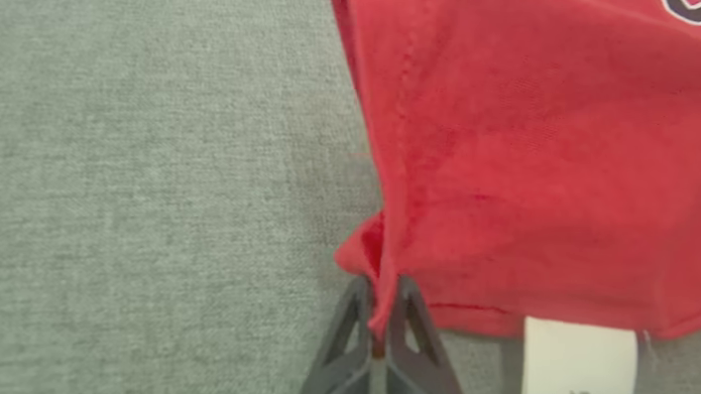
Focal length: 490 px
Point (302, 304) appears at a camera distance of 114 mm.
In camera coordinates, the white care label at (577, 389) has a depth of 100 mm.
The depth of point (39, 136) exceeds that of point (524, 329) by 24 mm.
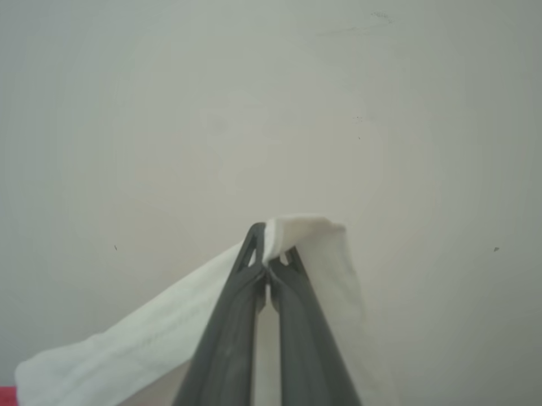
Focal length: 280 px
Point (443, 114) appears at a camera distance of 341 mm.
In camera coordinates, point (537, 107) has a depth of 312 mm.
